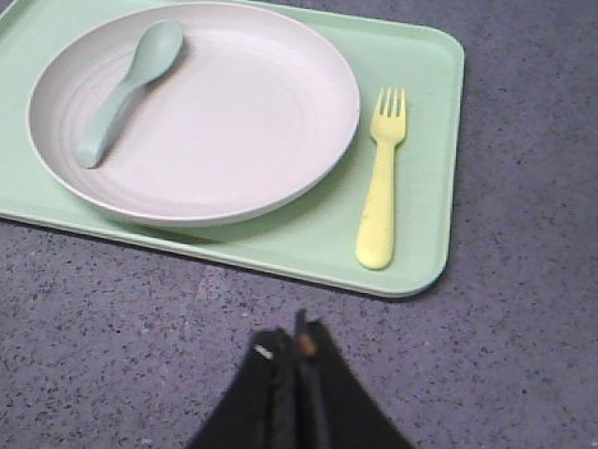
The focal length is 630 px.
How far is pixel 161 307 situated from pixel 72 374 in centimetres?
5.8

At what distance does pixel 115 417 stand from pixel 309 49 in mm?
299

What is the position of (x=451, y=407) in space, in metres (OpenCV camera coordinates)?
(0.078, 0.093, 0.329)

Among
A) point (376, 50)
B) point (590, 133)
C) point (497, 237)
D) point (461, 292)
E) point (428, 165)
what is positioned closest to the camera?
point (461, 292)

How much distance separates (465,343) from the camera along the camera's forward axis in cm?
35.2

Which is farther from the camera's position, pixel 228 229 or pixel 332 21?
pixel 332 21

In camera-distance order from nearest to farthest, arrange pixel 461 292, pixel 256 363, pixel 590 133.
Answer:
1. pixel 256 363
2. pixel 461 292
3. pixel 590 133

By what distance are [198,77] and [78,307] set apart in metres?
0.21

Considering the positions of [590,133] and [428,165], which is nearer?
[428,165]

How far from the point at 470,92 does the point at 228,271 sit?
9.69 inches

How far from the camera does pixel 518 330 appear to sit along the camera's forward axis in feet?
1.18

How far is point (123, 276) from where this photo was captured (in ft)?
1.22

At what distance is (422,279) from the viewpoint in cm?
36.9

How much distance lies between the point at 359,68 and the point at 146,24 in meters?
0.17

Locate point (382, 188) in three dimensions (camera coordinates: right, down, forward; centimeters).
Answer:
(5.4, -2.3, 40.8)

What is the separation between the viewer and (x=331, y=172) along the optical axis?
0.43 m

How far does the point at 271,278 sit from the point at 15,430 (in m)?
0.15

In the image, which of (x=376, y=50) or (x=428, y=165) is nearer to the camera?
(x=428, y=165)

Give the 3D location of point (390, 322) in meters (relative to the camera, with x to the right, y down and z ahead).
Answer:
(0.051, 0.055, 0.358)

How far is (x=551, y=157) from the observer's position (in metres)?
0.45

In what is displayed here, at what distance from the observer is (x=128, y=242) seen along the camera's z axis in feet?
1.24

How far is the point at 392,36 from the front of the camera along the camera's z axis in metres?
0.53

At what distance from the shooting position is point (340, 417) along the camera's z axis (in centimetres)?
8.3
